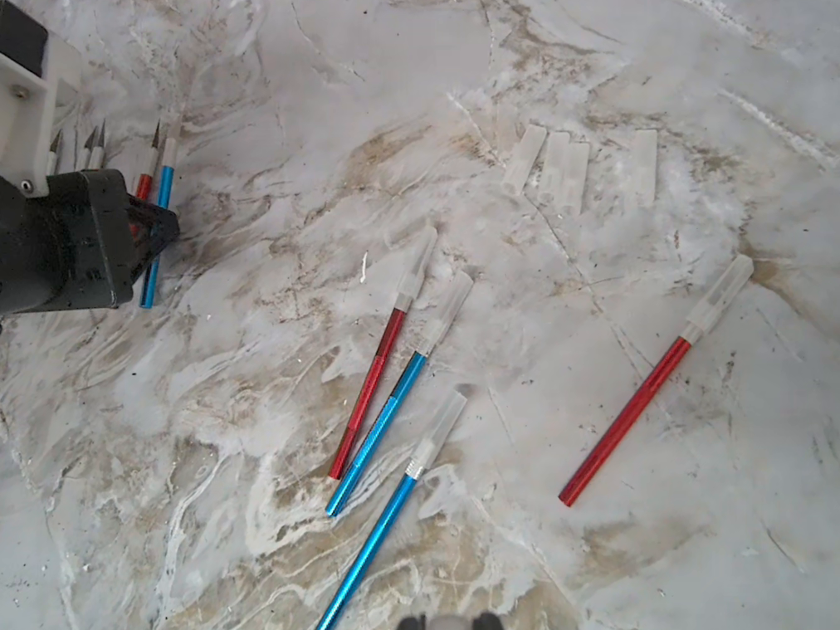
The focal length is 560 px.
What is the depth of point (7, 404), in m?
0.393
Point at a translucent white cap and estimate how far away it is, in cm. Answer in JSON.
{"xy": [707, 312], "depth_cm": 27.0}
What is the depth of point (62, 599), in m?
0.340
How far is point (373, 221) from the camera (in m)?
0.346
